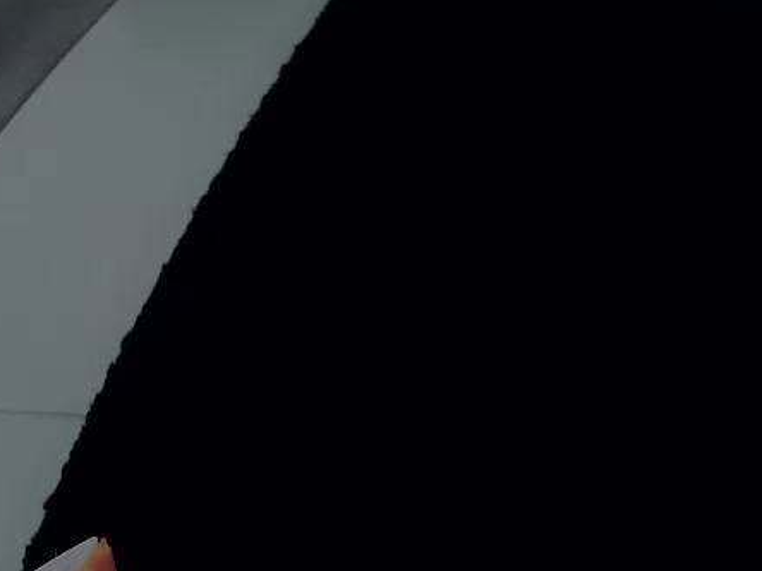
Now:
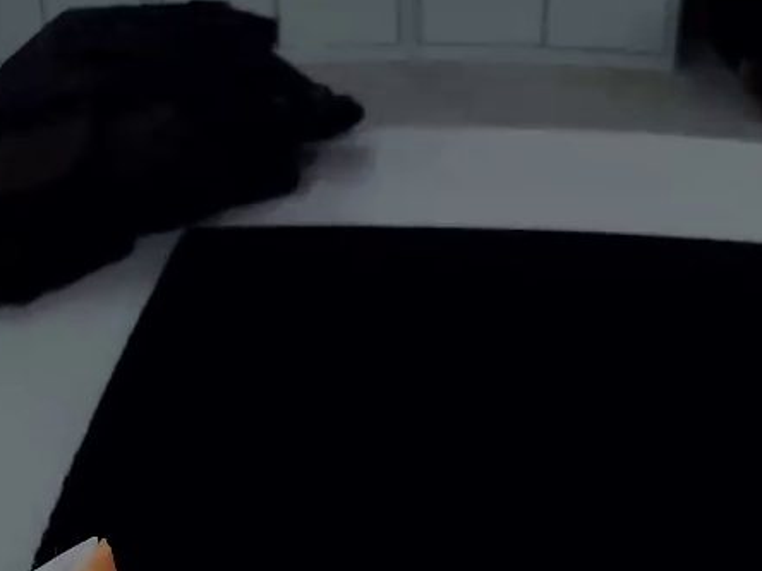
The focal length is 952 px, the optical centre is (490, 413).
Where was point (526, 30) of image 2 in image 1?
out of view
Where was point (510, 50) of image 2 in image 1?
out of view
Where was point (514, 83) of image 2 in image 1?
out of view
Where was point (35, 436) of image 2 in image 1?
[245, 48]
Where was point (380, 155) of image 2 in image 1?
out of view
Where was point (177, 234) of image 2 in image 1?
out of view
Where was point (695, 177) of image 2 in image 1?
out of view
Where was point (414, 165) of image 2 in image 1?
out of view
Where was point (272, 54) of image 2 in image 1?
out of view
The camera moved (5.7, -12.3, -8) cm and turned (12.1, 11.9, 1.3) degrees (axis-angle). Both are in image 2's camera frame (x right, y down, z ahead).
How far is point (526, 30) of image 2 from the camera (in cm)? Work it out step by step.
Match in image 1: out of view, so can't triangulate
Estimated depth ≈ 323.3 cm
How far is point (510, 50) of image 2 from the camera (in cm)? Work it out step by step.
Match in image 1: out of view, so can't triangulate
Estimated depth ≈ 328.2 cm
